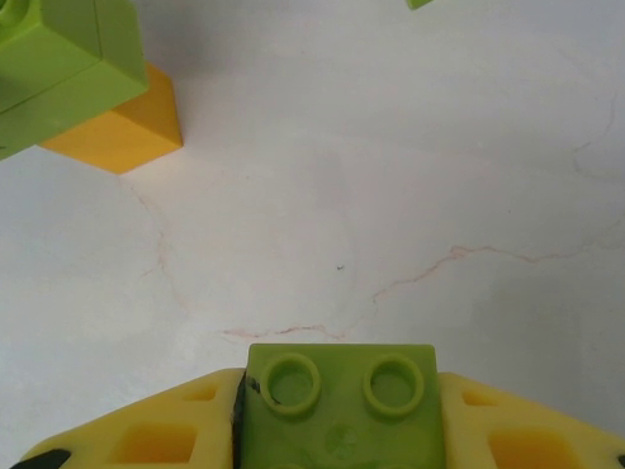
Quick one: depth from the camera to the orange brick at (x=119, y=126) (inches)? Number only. 6.7
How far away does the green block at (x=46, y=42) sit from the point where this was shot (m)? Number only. 0.122
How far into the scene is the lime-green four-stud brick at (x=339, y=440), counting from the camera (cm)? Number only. 7.6
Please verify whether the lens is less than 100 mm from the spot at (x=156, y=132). No
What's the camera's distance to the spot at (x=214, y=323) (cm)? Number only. 17.5
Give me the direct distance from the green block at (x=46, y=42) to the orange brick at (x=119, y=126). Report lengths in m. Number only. 0.050
